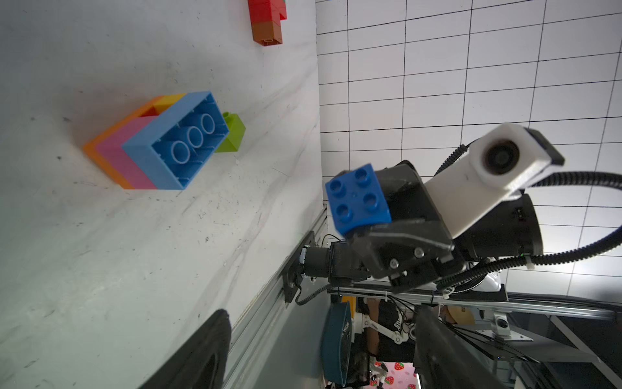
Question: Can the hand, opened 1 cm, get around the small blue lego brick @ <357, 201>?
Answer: no

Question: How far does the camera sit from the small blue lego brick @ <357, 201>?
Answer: 0.129 m

